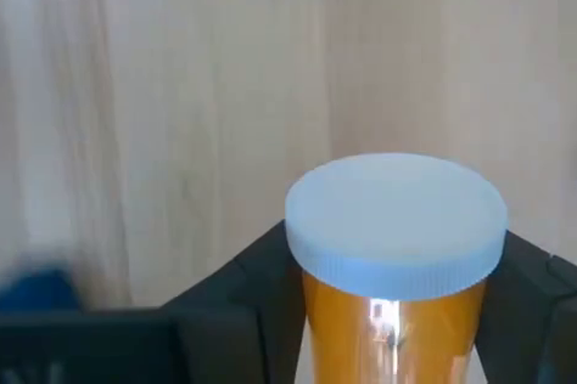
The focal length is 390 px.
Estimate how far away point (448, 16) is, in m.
0.157
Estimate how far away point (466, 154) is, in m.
0.159
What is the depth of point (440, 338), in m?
0.070
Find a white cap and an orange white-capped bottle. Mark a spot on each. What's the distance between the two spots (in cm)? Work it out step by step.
White cap: at (395, 232), depth ≈ 7.0 cm
Orange white-capped bottle: at (395, 299), depth ≈ 6.5 cm
Difference in the image plane ≈ 1.0 cm
Depth difference = 7.0 - 6.5 = 0.5 cm
Straight-line distance = √(difference in the image plane² + depth difference²) = √(1.0² + 0.5²) = 1.1 cm
